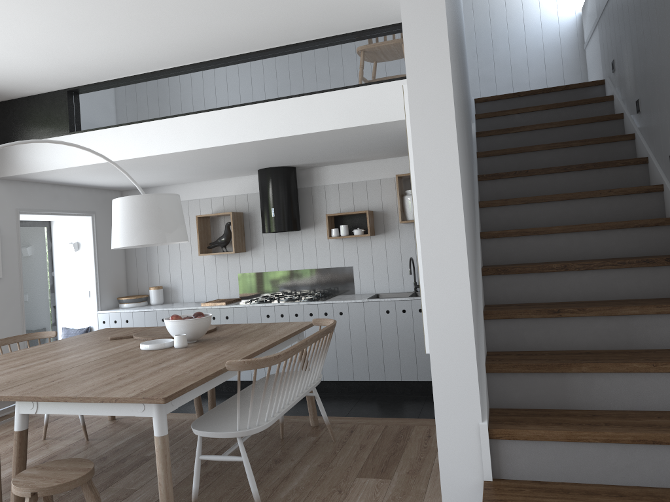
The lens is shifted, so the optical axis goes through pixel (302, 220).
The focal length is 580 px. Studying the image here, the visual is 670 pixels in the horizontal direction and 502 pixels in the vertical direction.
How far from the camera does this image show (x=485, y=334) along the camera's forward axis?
2.75 m

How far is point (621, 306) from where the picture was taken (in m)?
2.56

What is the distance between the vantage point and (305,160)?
5728mm

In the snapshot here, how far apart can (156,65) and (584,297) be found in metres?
3.50

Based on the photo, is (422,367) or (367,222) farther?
(367,222)

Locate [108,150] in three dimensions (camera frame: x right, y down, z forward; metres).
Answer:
(-1.64, -0.59, 4.90)

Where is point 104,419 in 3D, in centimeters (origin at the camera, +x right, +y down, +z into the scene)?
(-164, 166, 482)

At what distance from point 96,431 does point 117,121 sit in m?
2.53

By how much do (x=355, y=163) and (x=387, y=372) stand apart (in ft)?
7.12

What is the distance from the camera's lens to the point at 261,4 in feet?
11.9

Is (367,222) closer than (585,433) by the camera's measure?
No

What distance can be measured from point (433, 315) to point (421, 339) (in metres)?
3.20

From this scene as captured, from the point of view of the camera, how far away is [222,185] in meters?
6.67

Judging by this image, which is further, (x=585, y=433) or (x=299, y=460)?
(x=299, y=460)

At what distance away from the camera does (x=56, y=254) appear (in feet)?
22.0

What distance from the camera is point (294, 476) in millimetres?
3319

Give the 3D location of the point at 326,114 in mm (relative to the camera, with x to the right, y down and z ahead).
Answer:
(184, -785, 4280)

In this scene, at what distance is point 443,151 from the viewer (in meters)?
2.28

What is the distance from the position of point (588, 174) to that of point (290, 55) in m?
2.29

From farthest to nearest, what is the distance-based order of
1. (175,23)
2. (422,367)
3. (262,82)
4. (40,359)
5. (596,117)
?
1. (422,367)
2. (262,82)
3. (596,117)
4. (175,23)
5. (40,359)

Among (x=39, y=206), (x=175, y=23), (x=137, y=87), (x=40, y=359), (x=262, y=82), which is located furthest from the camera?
(x=39, y=206)

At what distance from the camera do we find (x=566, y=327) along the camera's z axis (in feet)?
8.67

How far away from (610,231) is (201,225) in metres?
4.40
